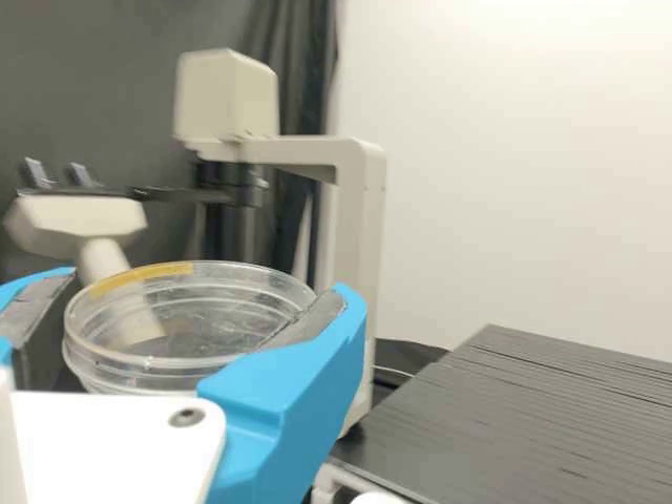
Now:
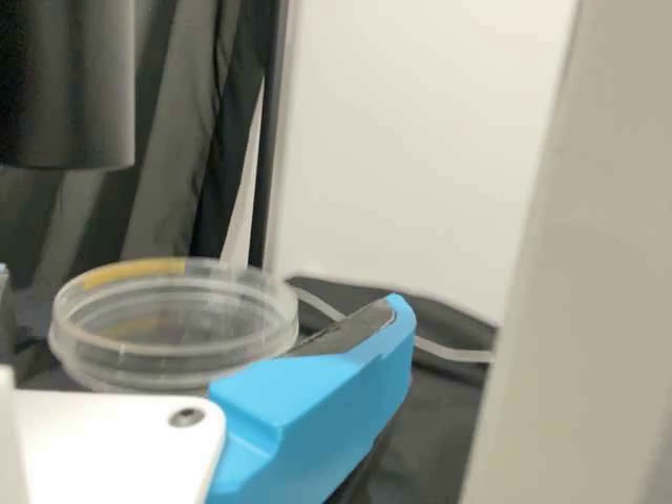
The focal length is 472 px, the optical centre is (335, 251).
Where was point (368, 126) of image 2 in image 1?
[386, 253]
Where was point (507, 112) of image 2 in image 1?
[484, 242]
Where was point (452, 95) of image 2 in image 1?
[444, 230]
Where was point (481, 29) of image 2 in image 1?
[460, 186]
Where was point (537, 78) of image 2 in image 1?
[502, 218]
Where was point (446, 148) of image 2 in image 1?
[444, 268]
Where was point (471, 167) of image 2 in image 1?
[463, 282]
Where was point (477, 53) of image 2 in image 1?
[459, 201]
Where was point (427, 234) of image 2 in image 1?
[435, 335]
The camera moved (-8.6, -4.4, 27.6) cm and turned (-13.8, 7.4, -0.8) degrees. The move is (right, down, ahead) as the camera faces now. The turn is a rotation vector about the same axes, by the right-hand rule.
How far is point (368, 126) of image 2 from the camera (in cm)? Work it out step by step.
Match in image 1: (386, 253)
Lens distortion: small
Corrected for the turn = (386, 253) rotated by (13.8, -7.4, 0.8) degrees = (326, 138)
Disparity in x = 326 - 368 = -42 px
Pixels from centre = 326 - 335 = -9 px
Depth = (focal length * move right - pixels from centre * move ahead) / disparity = (472 * (-8.6) - (-9) * 27.6) / (-42) = (-4059.2 - (-248.4)) / (-42) = -3810.8 / (-42) = 90.7 cm
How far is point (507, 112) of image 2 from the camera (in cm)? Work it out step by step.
Match in image 1: (484, 242)
Lens distortion: small
Corrected for the turn = (484, 242) rotated by (13.8, -7.4, 0.8) degrees = (424, 129)
Disparity in x = 424 - 507 = -83 px
Pixels from centre = 424 - 335 = 89 px
Depth = (focal length * move right - pixels from centre * move ahead) / disparity = (472 * (-8.6) - 89 * 27.6) / (-83) = (-4059.2 - 2456.4) / (-83) = -6515.6 / (-83) = 78.5 cm
